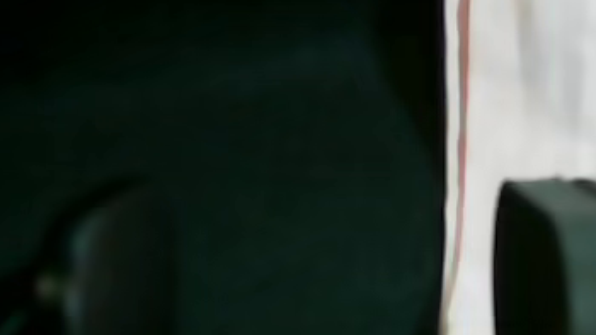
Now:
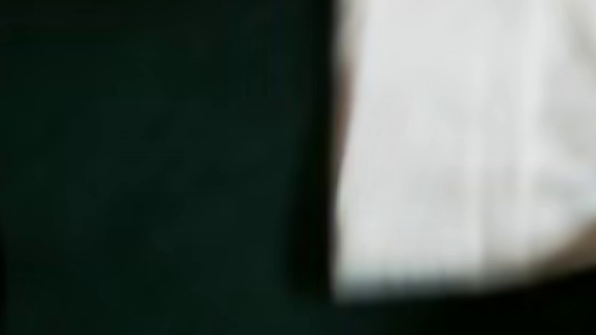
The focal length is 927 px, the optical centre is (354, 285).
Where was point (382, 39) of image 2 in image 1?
[476, 211]
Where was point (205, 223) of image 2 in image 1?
out of view
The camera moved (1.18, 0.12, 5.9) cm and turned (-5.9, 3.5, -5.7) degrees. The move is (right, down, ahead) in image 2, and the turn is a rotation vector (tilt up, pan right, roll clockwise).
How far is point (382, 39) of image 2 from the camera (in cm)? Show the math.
Same point in image 1: (476, 211)
Lens distortion: small
Corrected for the turn = (476, 211) rotated by (5.9, -3.5, 5.7) degrees = (432, 125)
Shift in y = 125 − 39 = 86 px
Pixels from centre = 125 − 285 = -160 px
Depth = (focal length × move down − pixels from centre × move ahead) ÷ shift = (927 × 0.12 − (-160) × 5.9) ÷ 86 = (111.24 − (-944)) ÷ 86 = 1055.24 ÷ 86 = 12.3 cm
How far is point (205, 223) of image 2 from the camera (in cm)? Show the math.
Same point in image 1: out of view, so can't triangulate
Depth by eye ≈ 12.5 cm
